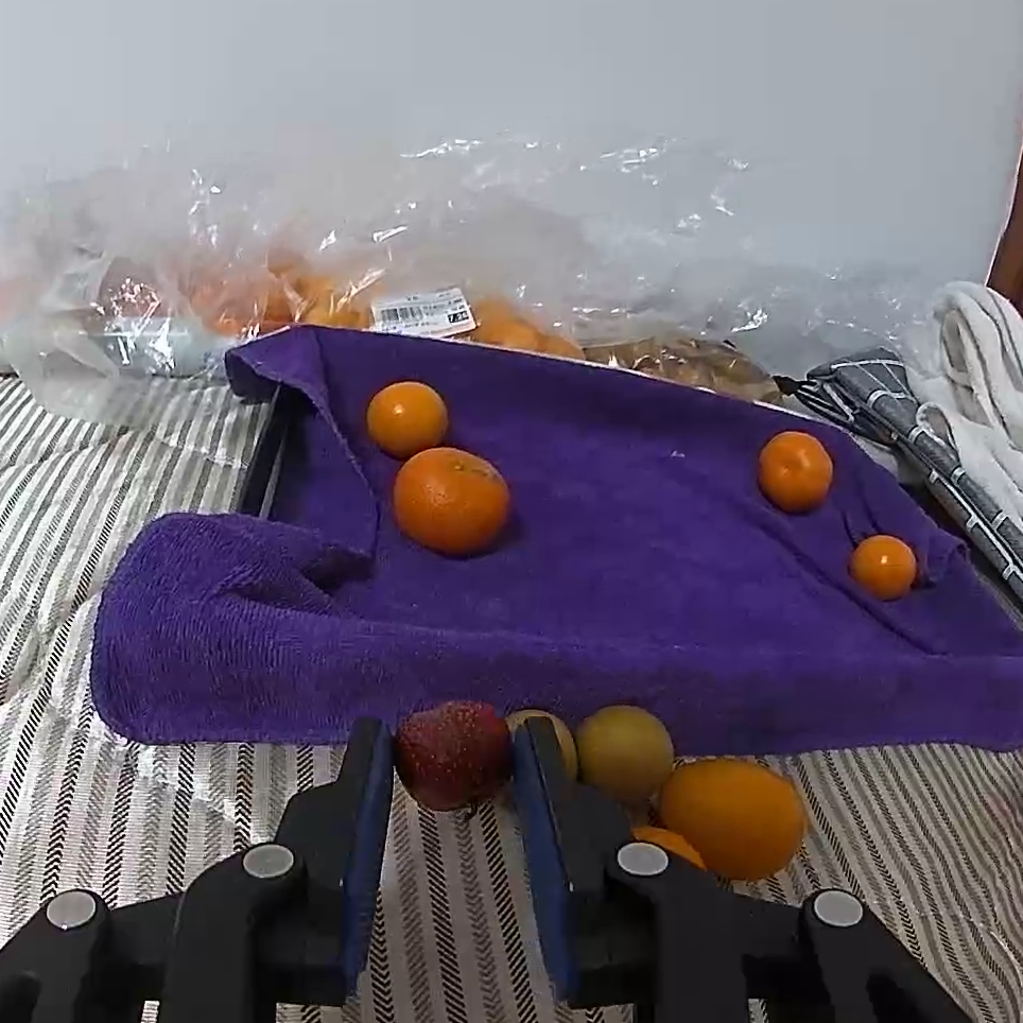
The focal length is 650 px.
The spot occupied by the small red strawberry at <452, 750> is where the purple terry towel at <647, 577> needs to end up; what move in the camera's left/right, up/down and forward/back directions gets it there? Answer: left 7.6 cm / down 3.0 cm / back 13.0 cm
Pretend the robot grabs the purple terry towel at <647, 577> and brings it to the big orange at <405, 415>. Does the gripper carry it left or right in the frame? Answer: left
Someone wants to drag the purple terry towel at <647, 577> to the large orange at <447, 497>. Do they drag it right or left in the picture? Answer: left
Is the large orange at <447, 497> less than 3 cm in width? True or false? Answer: false
